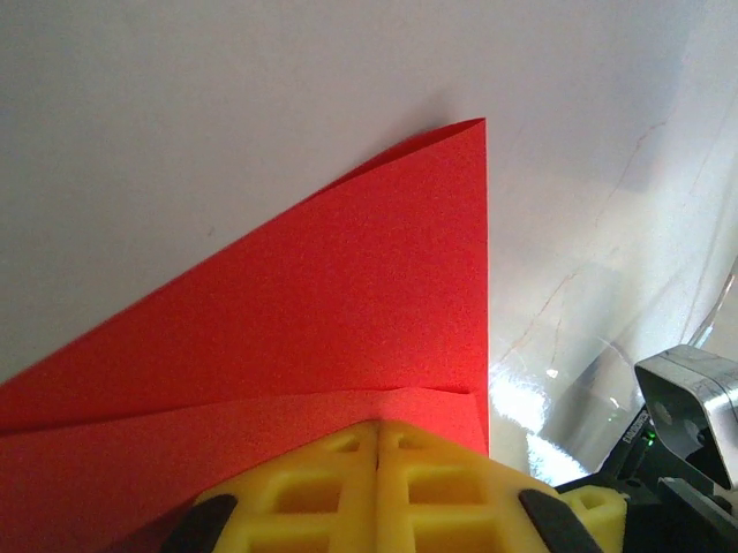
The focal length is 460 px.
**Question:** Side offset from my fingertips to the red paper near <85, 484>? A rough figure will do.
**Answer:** It comes to 4 cm left.

